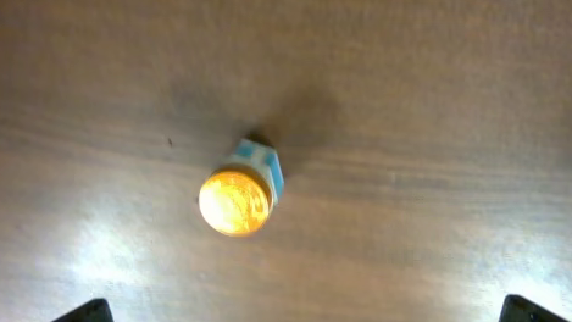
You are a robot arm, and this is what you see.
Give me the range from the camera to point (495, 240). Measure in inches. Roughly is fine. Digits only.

10

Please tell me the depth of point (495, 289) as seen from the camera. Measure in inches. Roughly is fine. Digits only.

11

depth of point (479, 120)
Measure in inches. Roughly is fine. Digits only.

9

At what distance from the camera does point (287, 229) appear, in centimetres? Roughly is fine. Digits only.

28

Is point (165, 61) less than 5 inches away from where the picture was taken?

No

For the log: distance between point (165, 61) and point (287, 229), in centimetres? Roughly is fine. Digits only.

14

